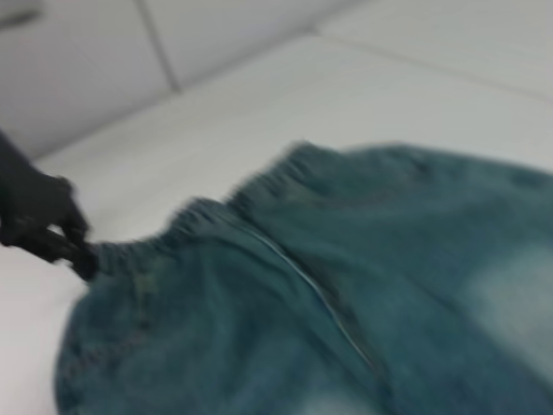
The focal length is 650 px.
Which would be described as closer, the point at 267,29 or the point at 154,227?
the point at 154,227

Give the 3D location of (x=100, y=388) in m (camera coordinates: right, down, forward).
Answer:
(-0.119, 0.122, 0.439)

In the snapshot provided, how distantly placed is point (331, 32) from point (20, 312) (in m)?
0.54

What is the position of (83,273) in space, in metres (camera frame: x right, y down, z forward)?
(-0.159, 0.055, 0.538)

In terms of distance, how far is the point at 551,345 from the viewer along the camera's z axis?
34.9 centimetres

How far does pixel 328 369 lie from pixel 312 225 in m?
0.13

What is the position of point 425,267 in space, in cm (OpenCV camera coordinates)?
(9.7, 3.9, 42.3)

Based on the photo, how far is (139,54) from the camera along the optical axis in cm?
82.2

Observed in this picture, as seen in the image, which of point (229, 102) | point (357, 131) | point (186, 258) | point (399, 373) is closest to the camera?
point (399, 373)

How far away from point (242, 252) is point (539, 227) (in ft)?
0.69

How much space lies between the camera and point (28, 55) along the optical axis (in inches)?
30.13

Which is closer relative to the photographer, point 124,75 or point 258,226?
point 258,226

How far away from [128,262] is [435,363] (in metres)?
0.28

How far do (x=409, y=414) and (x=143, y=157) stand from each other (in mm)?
473

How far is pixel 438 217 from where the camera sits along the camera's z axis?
461mm

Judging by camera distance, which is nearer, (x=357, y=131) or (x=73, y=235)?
(x=73, y=235)

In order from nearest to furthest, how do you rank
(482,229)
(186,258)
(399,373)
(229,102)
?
1. (399,373)
2. (482,229)
3. (186,258)
4. (229,102)

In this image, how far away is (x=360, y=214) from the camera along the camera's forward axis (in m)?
0.49

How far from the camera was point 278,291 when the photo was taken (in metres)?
0.45

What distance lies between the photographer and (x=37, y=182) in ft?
1.65

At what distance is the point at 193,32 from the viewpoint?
2.755ft

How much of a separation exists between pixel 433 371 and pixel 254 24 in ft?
2.05

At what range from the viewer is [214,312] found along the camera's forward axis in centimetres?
46.6
